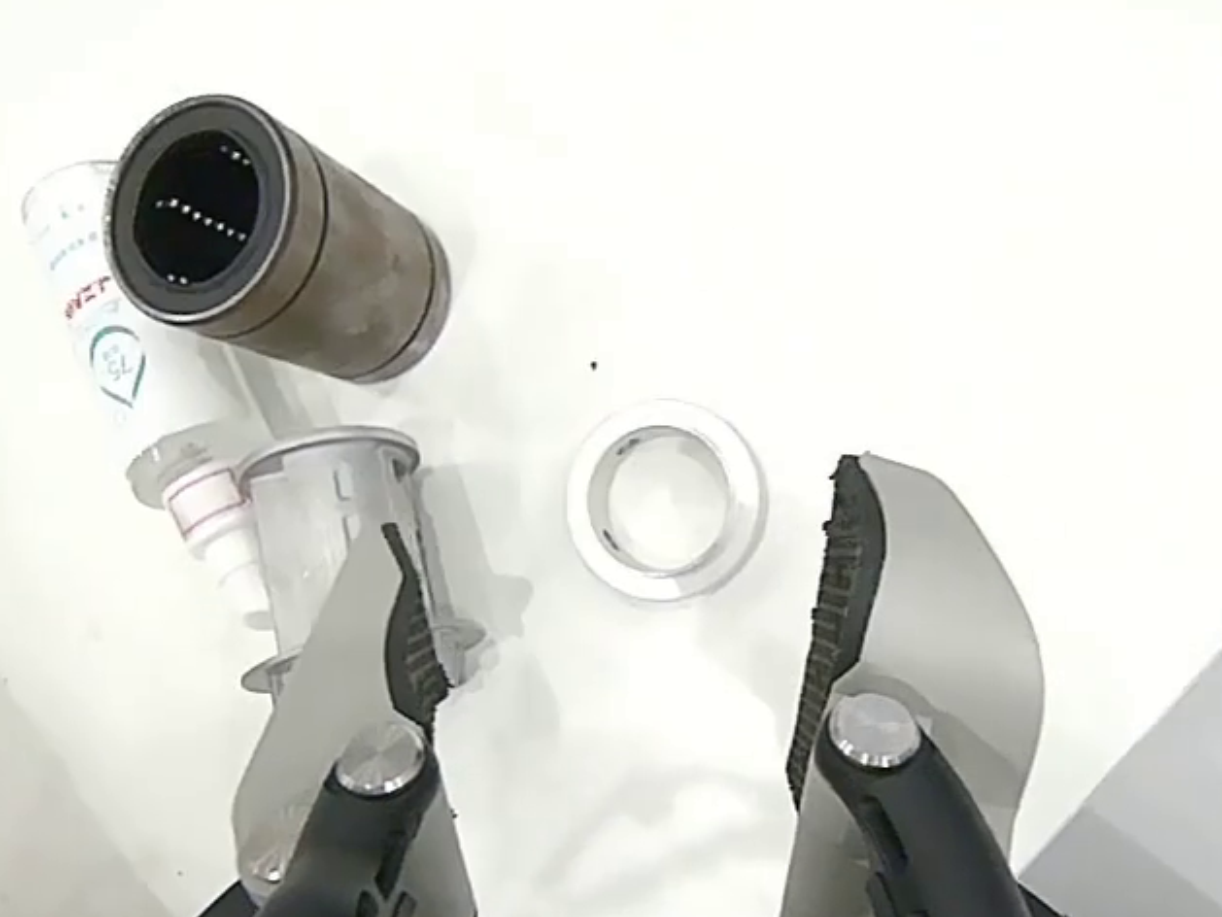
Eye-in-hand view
Q: Ranking the dark cylinder and the counter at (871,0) by distance from the camera, which comes out farther?
A: The counter
Q: How wide should I open the fingers to get around the dark cylinder?
A: 0.048 meters
